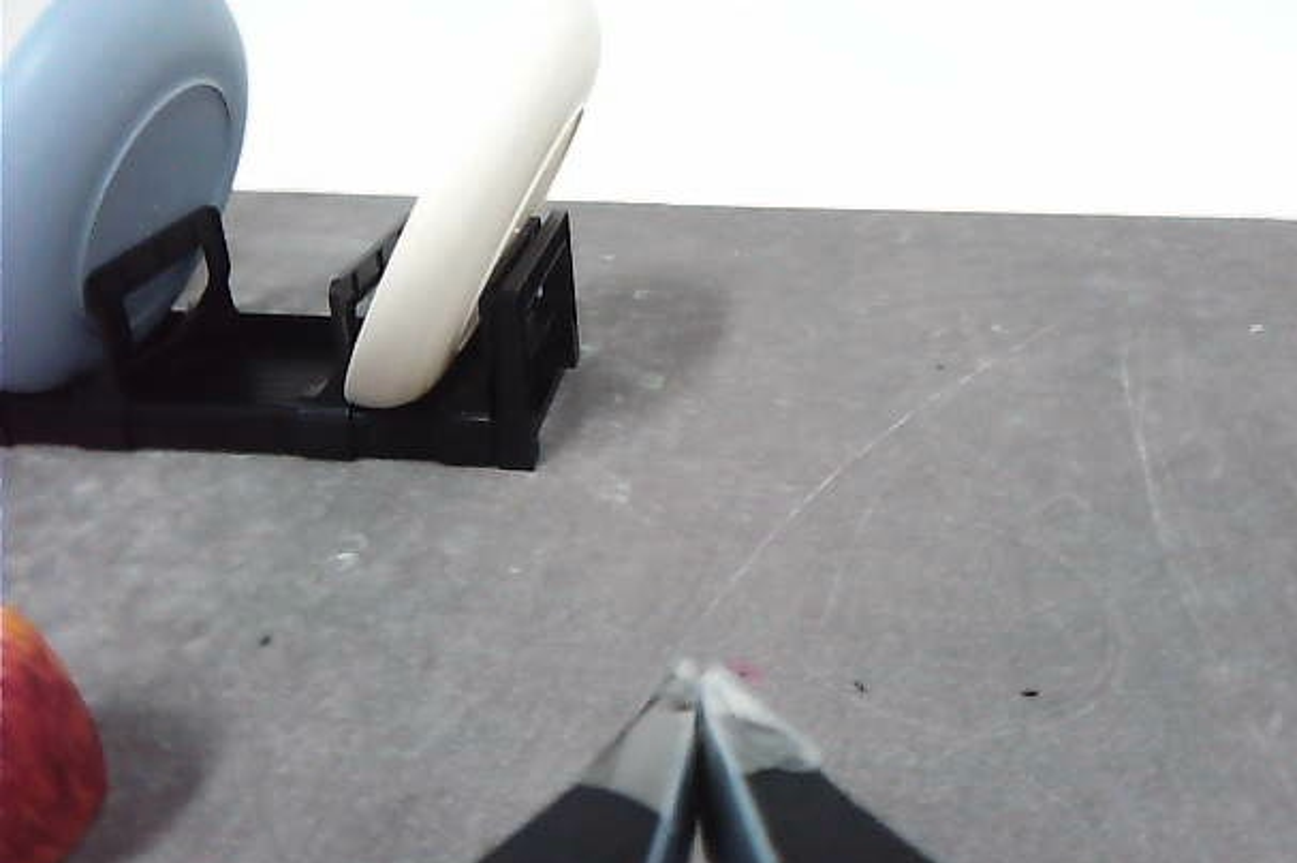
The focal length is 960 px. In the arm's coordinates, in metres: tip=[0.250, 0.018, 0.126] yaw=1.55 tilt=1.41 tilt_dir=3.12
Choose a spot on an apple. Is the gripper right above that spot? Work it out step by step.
Apple: pixel (39, 750)
Going straight down, the gripper lands: below the image
Error right in the image ≈ -0.153 m
Error up in the image ≈ 0.066 m
Image right, in the arm's axes = (cos(yaw), sin(yaw)) = (cos(1.55), sin(1.55)) = (0.021, 1.000)
Image up, in the arm's axes = (-sin(yaw), cos(yaw)) = (-1.000, 0.021)
Move = error right · image right + error up · image up = -0.153 · (0.021, 1.000) + 0.066 · (-1.000, 0.021) = (-0.069, -0.152) m
Target = tip + move = (0.250, 0.018) + (-0.069, -0.152) = (0.181, -0.134) m
Length of the move = √((-0.069)² + (-0.152)²) = 0.167 m
Lined up (within 0.02 m)? 0.167 ≥ 0.02, so no
